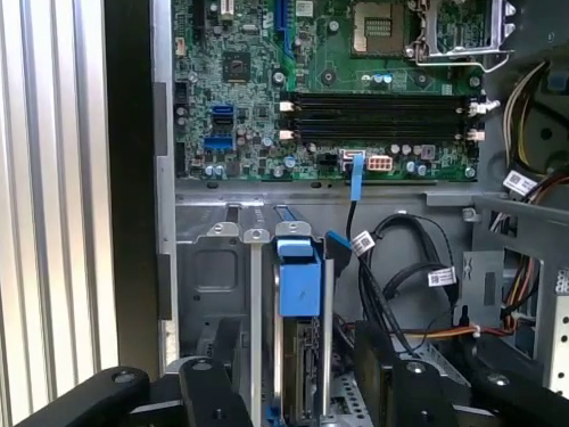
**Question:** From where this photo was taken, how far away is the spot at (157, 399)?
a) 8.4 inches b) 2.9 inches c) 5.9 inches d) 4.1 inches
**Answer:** d

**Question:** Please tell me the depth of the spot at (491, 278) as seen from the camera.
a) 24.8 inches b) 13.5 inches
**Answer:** b

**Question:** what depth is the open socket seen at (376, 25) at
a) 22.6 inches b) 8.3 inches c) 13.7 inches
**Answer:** c

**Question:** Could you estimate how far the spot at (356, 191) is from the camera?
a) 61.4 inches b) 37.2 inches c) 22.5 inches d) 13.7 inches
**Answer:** d

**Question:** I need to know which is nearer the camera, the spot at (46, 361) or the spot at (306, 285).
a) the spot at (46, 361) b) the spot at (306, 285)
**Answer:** b

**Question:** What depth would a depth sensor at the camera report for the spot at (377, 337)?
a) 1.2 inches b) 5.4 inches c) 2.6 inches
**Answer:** b

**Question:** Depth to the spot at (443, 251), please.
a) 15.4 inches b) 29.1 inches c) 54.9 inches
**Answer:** a

